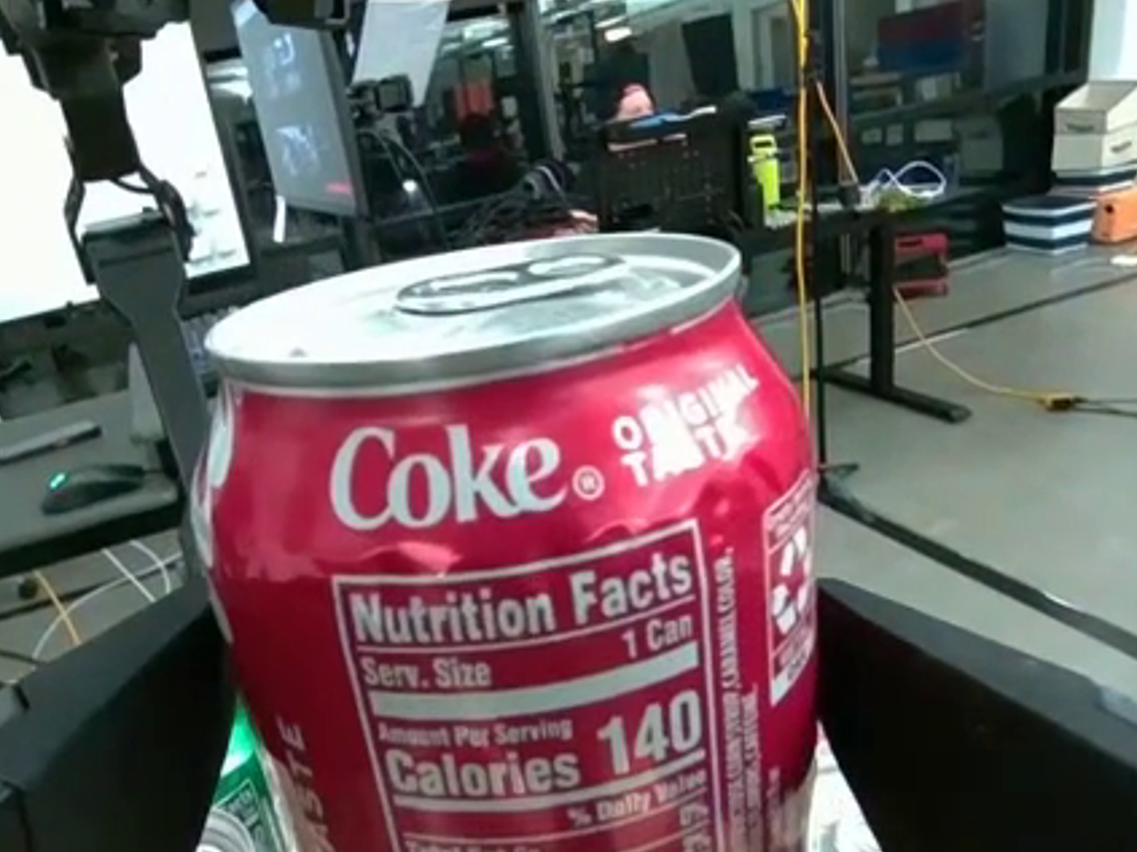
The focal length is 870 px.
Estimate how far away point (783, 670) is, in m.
0.08
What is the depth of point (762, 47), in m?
3.93
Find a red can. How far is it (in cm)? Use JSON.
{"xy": [506, 498], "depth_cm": 6.6}
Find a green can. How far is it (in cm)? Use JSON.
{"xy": [243, 791], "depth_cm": 20.7}
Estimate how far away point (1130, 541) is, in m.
2.16
